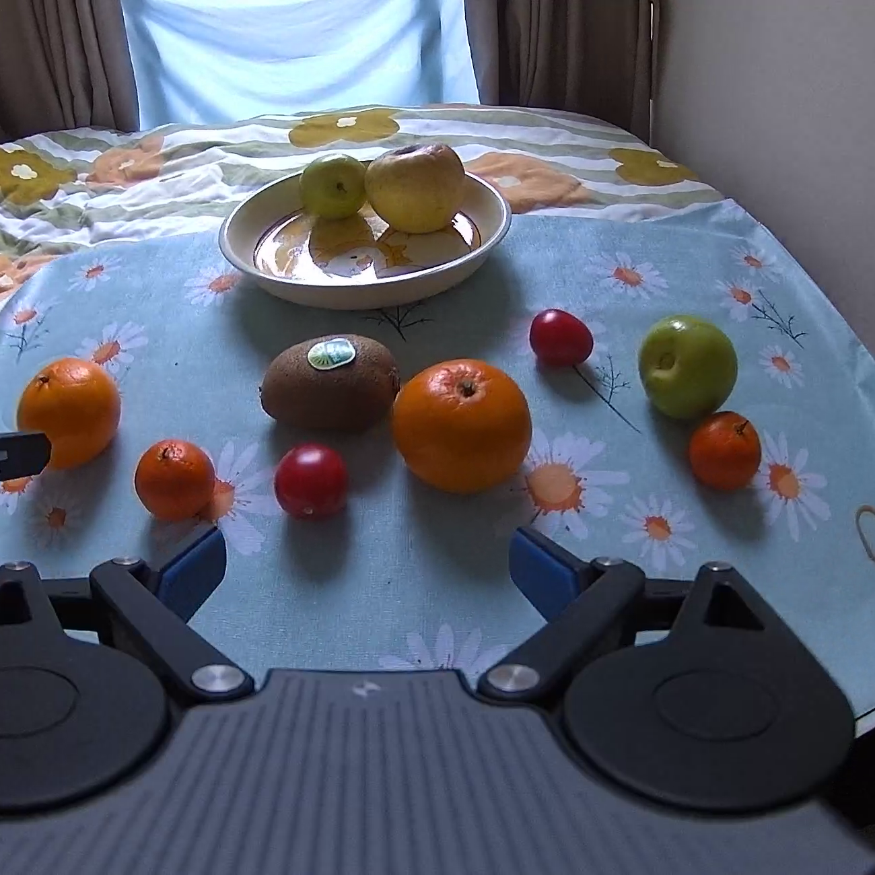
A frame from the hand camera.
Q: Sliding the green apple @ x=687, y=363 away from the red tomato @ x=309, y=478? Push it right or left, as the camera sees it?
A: right
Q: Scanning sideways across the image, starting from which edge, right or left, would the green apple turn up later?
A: left
